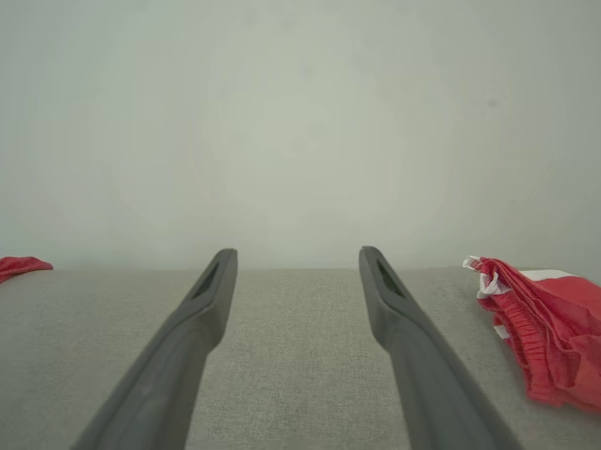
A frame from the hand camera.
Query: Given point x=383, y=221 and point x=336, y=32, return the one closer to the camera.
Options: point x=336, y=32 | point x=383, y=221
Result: point x=336, y=32
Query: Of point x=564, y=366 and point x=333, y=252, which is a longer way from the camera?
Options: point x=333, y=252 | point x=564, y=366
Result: point x=333, y=252
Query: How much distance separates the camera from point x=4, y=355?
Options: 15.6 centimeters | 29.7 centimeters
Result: 29.7 centimeters
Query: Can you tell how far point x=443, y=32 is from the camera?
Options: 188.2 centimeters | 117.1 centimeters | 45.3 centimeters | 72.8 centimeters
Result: 45.3 centimeters
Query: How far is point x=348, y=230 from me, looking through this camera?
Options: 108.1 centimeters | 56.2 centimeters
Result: 56.2 centimeters
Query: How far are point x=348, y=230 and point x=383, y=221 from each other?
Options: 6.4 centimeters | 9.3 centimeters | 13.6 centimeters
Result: 6.4 centimeters
